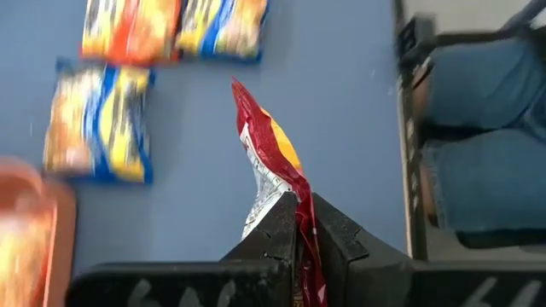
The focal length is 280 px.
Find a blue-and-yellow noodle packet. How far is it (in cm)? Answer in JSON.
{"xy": [97, 147], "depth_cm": 30.3}
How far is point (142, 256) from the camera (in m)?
0.314
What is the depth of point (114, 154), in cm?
30.4
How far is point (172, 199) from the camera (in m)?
0.328
